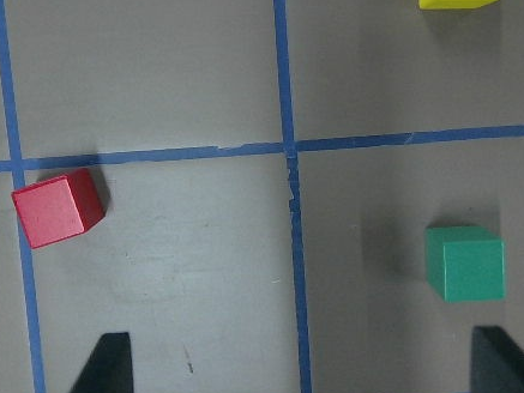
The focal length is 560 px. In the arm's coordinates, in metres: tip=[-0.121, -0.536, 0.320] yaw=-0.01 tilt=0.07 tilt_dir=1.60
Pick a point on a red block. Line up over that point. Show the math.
Red block: at (56, 209)
Spot straight below the gripper: (272, 191)
Offset right in the picture ≈ -0.171 m
Offset up in the picture ≈ -0.004 m
Picture right, in the arm's axes = (cos(yaw), sin(yaw)) = (cos(-0.01), sin(-0.01)) = (1.000, -0.010)
Picture up, in the arm's axes = (-sin(yaw), cos(yaw)) = (0.010, 1.000)
Move = offset right * picture right + offset up * picture up = -0.171 * (1.000, -0.010) + (-0.004) * (0.010, 1.000) = (-0.171, -0.002) m
Target = tip + move = (-0.121, -0.536) + (-0.171, -0.002) = (-0.292, -0.538) m
Distance to move = sqrt((-0.171)^2 + (-0.002)^2) = 0.171 m
Already lined up (within 0.02 m)? 0.171 >= 0.02, so no
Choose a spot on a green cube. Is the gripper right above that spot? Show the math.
Green cube: at (464, 254)
Spot straight below the gripper: (272, 191)
Offset right in the picture ≈ 0.149 m
Offset up in the picture ≈ -0.046 m
Picture right, in the arm's axes = (cos(yaw), sin(yaw)) = (cos(-0.01), sin(-0.01)) = (1.000, -0.010)
Picture up, in the arm's axes = (-sin(yaw), cos(yaw)) = (0.010, 1.000)
Move = offset right * picture right + offset up * picture up = 0.149 * (1.000, -0.010) + (-0.046) * (0.010, 1.000) = (0.149, -0.047) m
Target = tip + move = (-0.121, -0.536) + (0.149, -0.047) = (0.028, -0.583) m
Distance to move = sqrt(0.149^2 + (-0.047)^2) = 0.156 m
Lined up (within 0.02 m)? 0.156 >= 0.02, so no
